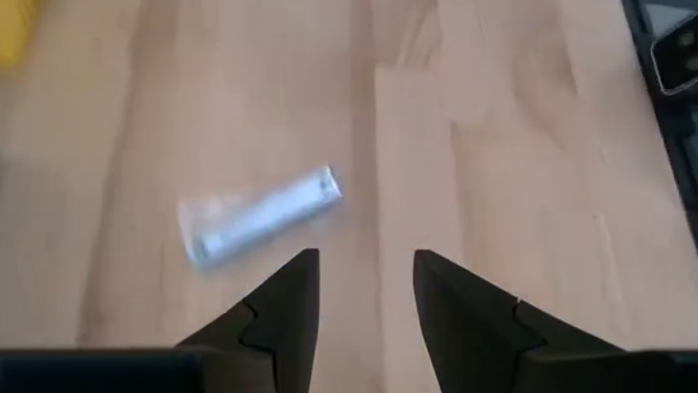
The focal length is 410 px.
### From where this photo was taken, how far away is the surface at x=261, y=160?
21.8 centimeters from the camera.

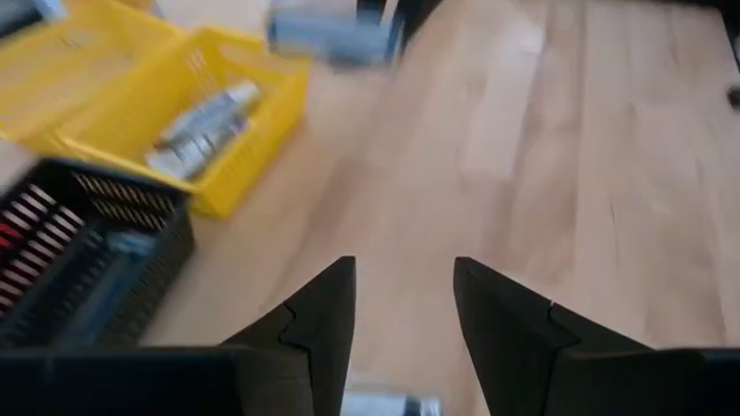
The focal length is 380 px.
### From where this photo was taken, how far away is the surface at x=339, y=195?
28.7 centimeters from the camera.

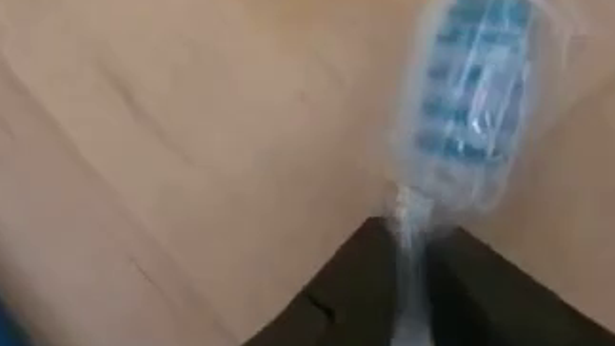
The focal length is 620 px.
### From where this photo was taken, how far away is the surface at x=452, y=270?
8.3 centimeters from the camera.

